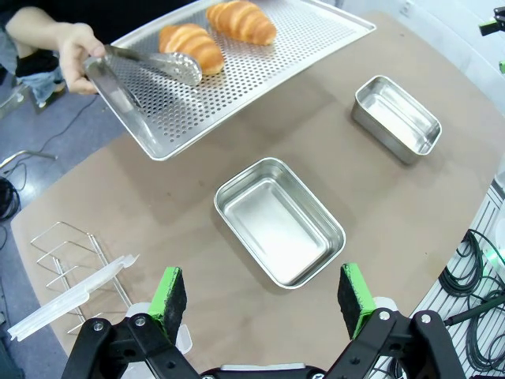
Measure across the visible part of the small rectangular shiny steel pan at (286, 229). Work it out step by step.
Real size ≈ 13.0 cm
Edges: (247, 249), (311, 193)
Size in pixels = sqrt((311 - 247)^2 + (249 - 193)^2) = 85 px
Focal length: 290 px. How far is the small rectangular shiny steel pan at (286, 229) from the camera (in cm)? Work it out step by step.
Depth = focal length * real size / size in pixels = 290 * 13.0 / 85 = 44.4 cm
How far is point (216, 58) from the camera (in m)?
0.32
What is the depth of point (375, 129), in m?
0.52
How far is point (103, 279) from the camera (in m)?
0.27
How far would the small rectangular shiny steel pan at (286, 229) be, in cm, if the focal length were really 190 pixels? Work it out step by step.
Depth = focal length * real size / size in pixels = 190 * 13.0 / 85 = 29.1 cm
